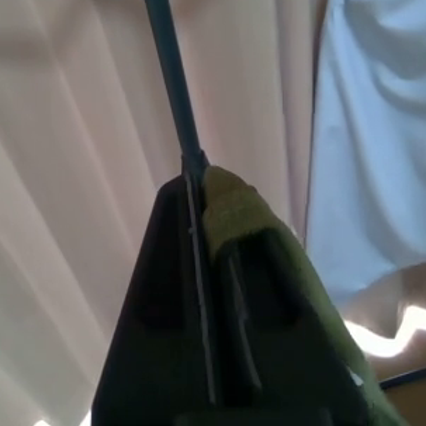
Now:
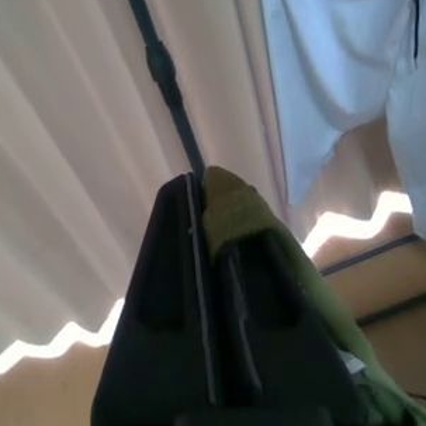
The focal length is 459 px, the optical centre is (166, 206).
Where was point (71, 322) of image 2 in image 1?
[40, 422]
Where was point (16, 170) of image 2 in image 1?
[3, 260]
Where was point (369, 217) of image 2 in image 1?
[393, 335]
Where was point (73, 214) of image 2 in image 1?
[65, 314]
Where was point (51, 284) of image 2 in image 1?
[26, 385]
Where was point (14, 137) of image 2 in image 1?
[7, 226]
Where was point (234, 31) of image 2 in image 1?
[285, 137]
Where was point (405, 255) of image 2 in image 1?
out of view
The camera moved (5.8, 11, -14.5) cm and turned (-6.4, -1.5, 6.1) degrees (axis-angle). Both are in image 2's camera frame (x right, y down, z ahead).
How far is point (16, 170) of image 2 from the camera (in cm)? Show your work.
Match in image 1: (3, 260)
Lens distortion: small
Corrected for the turn = (3, 260) rotated by (6.4, 1.5, -6.1) degrees = (22, 224)
Shift in y = 224 - 170 = 54 px
Pixels from centre = 224 - 206 = 18 px
Depth = (focal length · move down - pixels from centre · move ahead) / shift = (459 · 11 - 18 · (-14.5)) / 54 = (5049 - (-261)) / 54 = 5310 / 54 = 98.3 cm
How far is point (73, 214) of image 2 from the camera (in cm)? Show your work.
Match in image 1: (65, 314)
Lens distortion: small
Corrected for the turn = (65, 314) rotated by (6.4, 1.5, -6.1) degrees = (88, 270)
Shift in y = 270 - 214 = 56 px
Pixels from centre = 270 - 206 = 64 px
Depth = (focal length · move down - pixels from centre · move ahead) / shift = (459 · 11 - 64 · (-14.5)) / 56 = (5049 - (-928)) / 56 = 5977 / 56 = 106.7 cm
